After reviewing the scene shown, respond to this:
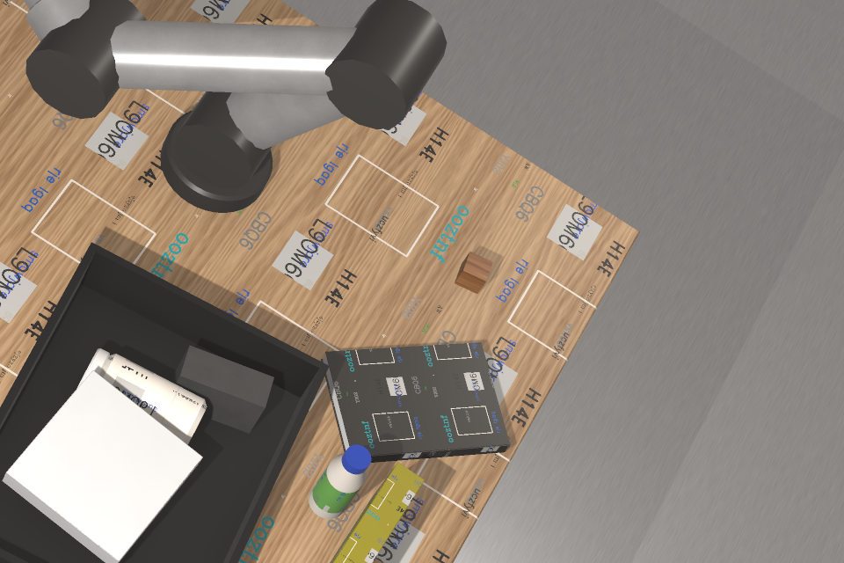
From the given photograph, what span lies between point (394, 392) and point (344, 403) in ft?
0.215

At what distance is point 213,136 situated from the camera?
124.27 inches

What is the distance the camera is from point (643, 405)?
14.033 feet

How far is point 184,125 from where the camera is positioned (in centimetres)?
317.4

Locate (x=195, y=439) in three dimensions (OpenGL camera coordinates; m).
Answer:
(-0.253, -0.176, -3.089)

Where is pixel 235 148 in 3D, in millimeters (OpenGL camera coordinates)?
(-213, 152, -3154)

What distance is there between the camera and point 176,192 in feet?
10.649

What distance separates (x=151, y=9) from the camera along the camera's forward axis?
337.6 centimetres

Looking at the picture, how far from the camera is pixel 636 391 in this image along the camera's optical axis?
14.062 ft

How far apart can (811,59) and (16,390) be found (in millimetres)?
2178

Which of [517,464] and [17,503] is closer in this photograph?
[17,503]

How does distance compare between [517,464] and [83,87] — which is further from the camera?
[517,464]

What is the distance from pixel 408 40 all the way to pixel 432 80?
1475mm

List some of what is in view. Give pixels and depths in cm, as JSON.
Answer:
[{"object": "block", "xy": [473, 273], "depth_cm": 330.1}]

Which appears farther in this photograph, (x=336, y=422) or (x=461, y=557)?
(x=461, y=557)

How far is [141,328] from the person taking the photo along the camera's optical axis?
313.8 cm

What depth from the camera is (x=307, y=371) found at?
3.119 meters

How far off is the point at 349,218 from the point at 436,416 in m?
0.282
